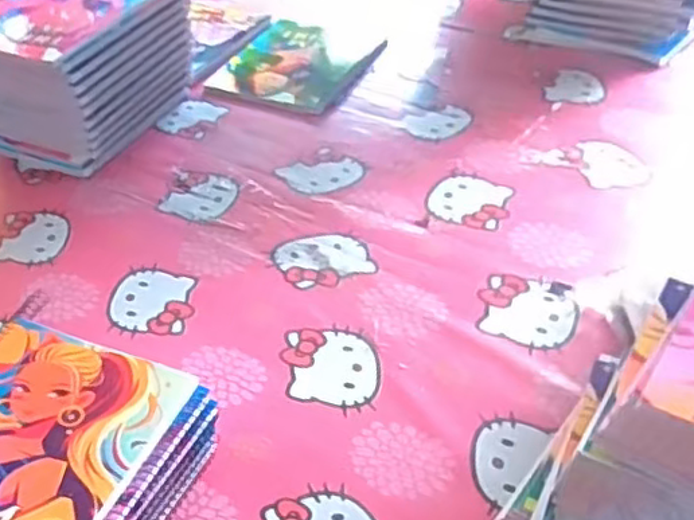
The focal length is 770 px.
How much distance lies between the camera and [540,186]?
2.618 feet

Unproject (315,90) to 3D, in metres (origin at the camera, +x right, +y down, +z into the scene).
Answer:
(-0.044, -0.183, 0.918)

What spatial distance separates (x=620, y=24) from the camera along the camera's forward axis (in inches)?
40.21

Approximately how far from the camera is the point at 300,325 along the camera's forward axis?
625 mm

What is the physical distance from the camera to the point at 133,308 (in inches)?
24.73

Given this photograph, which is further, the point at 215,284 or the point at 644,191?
the point at 644,191

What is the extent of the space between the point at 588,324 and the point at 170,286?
0.332 meters

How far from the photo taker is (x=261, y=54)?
3.231 feet

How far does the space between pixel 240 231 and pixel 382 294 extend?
15.0cm

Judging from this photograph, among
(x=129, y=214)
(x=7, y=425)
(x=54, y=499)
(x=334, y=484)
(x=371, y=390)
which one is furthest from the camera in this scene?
(x=129, y=214)

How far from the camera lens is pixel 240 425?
1.737ft

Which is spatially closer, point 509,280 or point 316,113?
point 509,280

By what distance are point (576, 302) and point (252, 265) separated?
26.2 centimetres

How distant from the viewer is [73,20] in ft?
2.582

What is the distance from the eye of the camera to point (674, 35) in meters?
1.016

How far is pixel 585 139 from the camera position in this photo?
87.5 cm

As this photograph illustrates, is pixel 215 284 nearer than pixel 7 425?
No

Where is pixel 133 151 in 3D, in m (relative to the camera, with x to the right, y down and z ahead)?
(-0.230, -0.115, 0.826)

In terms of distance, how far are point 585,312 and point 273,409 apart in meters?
0.260

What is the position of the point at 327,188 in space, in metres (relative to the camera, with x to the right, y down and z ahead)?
(-0.025, -0.065, 0.781)

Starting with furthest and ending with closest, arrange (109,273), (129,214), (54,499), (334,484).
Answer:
(129,214)
(109,273)
(334,484)
(54,499)

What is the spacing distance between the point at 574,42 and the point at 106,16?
0.562 metres

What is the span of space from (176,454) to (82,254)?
29.7 cm
